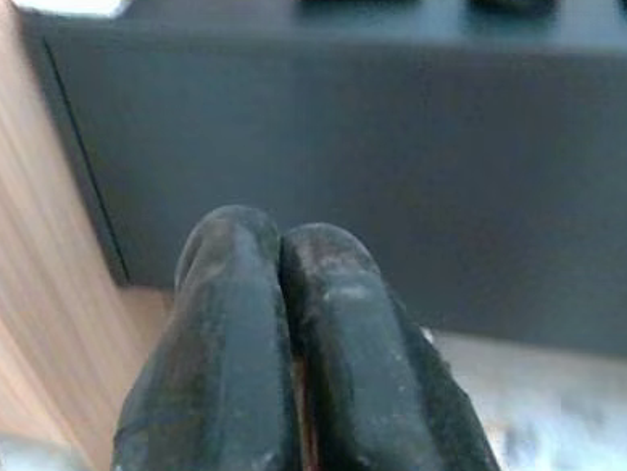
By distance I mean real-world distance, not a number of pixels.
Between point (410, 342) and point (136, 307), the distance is 807 mm.
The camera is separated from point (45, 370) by 637 mm.
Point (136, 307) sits 831 mm from the camera.
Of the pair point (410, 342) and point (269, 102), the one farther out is point (269, 102).
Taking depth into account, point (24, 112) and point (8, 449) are 526 mm apart.
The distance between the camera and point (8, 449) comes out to 848 mm.
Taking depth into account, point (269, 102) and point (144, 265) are 281 mm apart.
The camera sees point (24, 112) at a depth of 560 mm.
